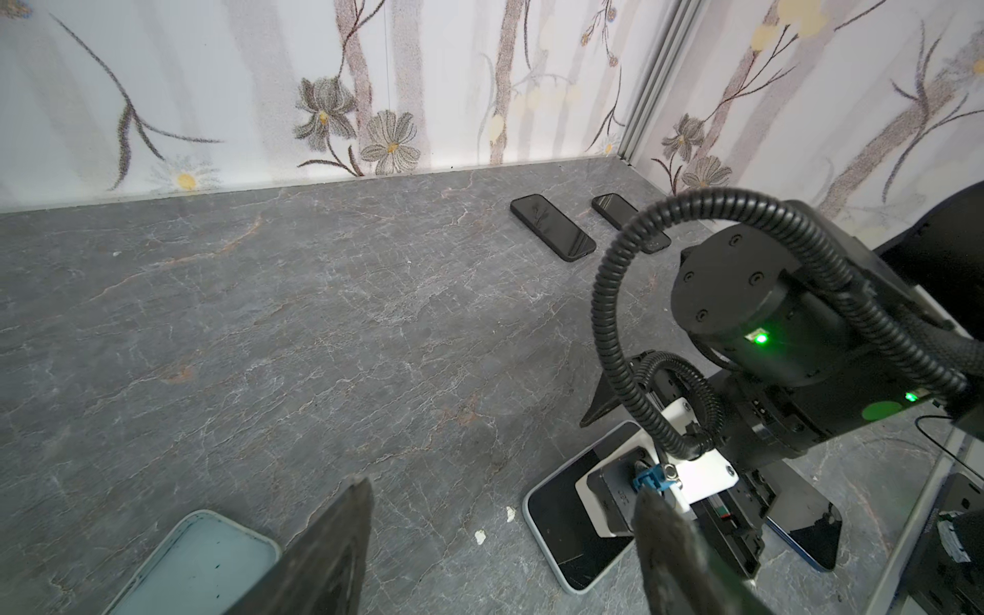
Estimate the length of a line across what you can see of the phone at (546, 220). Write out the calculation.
Real span ≈ 14.8 cm
Edges: (521, 197), (584, 255)
Span in the image = √((584 - 521)² + (255 - 197)²) = 86 px
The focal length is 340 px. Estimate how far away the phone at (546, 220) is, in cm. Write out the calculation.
Distance = focal length × real span / span in the image = 340 × 14.8 / 86 = 58.5 cm
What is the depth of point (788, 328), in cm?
14.9
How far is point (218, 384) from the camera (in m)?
0.304
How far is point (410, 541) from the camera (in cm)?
26.0
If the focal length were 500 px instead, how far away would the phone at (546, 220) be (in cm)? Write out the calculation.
Distance = focal length × real span / span in the image = 500 × 14.8 / 86 = 86.0 cm
